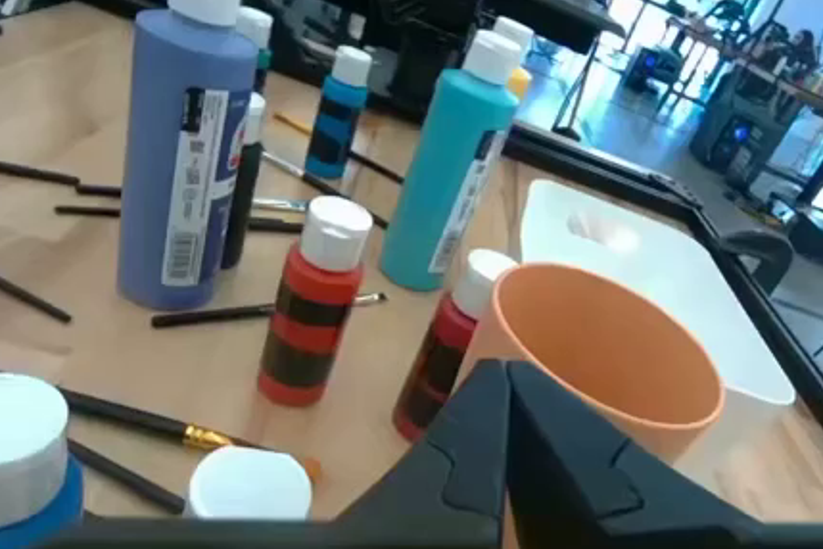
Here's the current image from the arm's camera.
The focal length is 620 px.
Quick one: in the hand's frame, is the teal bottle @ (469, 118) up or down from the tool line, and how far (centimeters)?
3 cm up
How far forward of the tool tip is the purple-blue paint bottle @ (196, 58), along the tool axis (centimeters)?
Around 17 cm
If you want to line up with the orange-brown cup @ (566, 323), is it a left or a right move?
Right
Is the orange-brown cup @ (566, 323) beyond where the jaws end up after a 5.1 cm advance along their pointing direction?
Yep
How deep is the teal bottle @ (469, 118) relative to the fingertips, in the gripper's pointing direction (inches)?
Around 11 in
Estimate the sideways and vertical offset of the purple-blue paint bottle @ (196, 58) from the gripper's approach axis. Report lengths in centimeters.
11 cm left and 6 cm up
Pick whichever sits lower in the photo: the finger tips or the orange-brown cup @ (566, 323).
The finger tips
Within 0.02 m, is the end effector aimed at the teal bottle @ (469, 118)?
Nope
